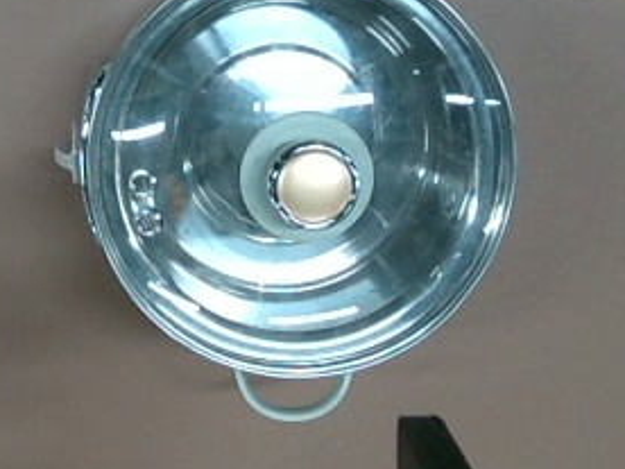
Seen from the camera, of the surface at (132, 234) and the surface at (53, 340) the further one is the surface at (53, 340).
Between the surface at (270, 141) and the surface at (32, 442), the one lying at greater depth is the surface at (32, 442).
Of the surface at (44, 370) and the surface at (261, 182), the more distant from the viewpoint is the surface at (44, 370).
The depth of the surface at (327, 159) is 44.8 centimeters.
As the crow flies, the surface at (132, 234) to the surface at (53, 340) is 16.6 centimeters.
